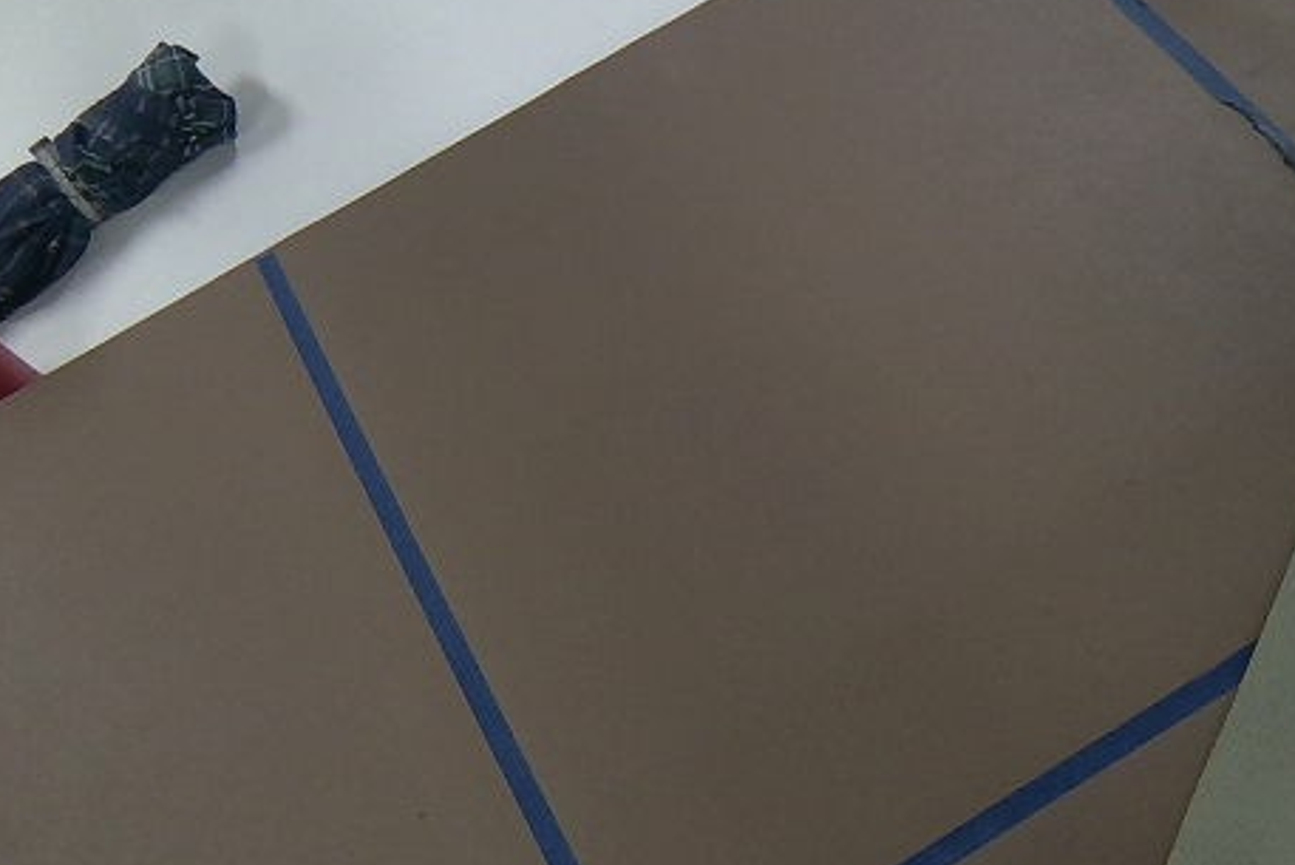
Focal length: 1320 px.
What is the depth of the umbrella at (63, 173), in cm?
73.3
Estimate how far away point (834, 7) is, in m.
0.63
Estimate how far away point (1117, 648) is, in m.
0.48
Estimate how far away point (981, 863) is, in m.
0.46
